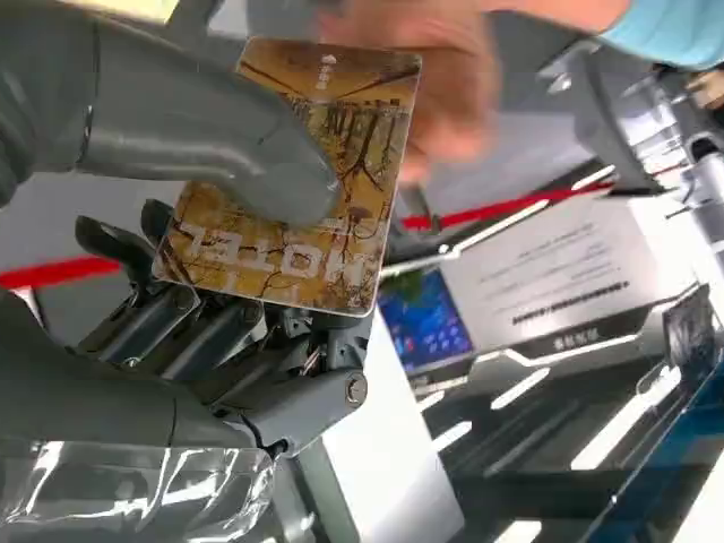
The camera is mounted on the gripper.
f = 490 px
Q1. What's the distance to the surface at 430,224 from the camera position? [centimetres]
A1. about 189.5 centimetres

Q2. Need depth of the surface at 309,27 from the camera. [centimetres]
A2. about 159.8 centimetres

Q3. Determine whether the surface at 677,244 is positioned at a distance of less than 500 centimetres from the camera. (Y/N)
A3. N

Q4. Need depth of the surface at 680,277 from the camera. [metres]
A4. about 6.623 metres

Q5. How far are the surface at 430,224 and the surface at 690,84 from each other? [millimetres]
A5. about 940 millimetres

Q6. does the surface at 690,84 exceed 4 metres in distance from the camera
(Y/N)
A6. N

